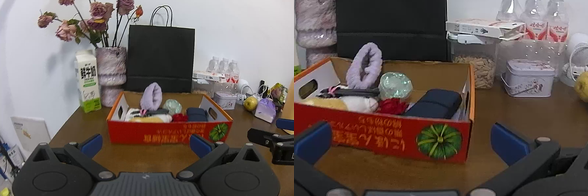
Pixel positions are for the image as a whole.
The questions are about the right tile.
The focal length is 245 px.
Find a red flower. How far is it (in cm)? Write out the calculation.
Location: (392, 106)
Edges: (379, 104), (407, 107)
Apparent size = √((407 − 379)² + (107 − 104)²) = 28 px
Real size ≈ 4.8 cm
Distance = focal length × real size ÷ apparent size = 245 × 4.8 ÷ 28 = 42.0 cm
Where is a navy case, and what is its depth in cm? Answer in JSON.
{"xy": [434, 108], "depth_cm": 39.1}
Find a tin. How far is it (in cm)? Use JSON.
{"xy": [530, 82], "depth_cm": 47.3}
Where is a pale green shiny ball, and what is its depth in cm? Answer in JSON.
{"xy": [395, 85], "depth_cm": 44.5}
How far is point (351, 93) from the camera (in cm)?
40.3
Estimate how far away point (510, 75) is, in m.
0.494
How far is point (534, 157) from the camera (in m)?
0.072
